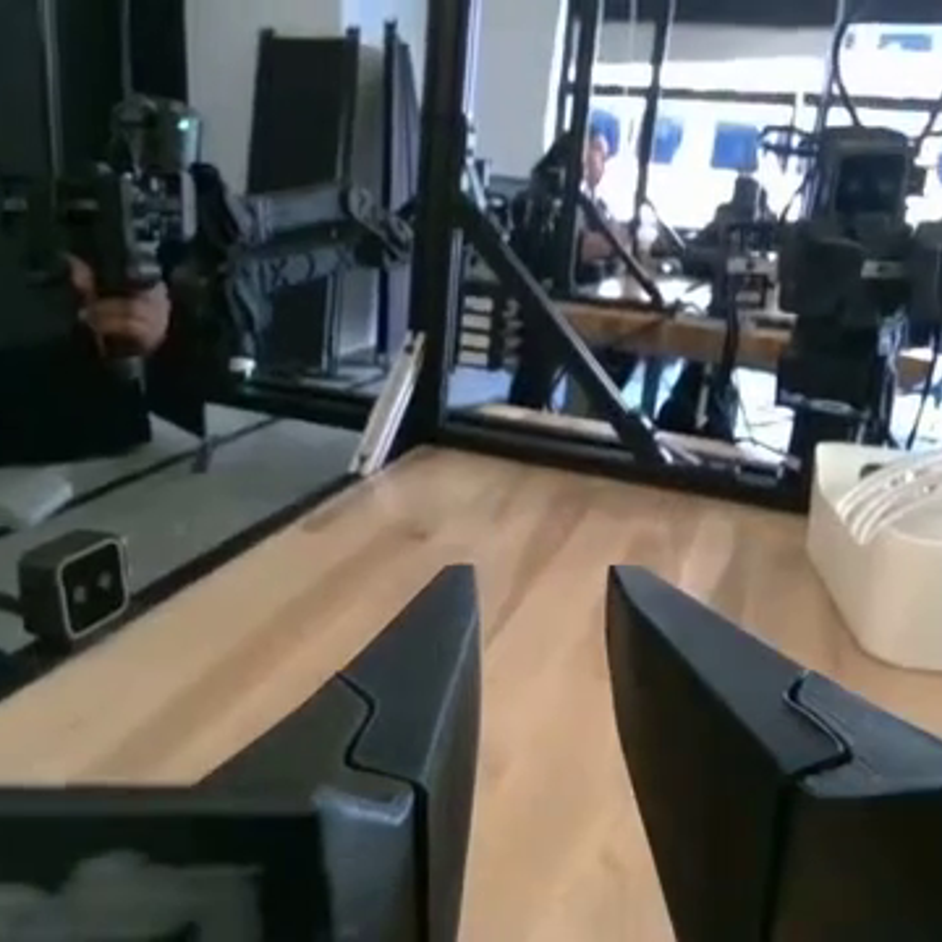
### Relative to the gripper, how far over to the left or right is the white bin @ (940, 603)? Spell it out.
Twenty-four centimetres to the right

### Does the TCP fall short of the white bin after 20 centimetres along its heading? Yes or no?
Yes

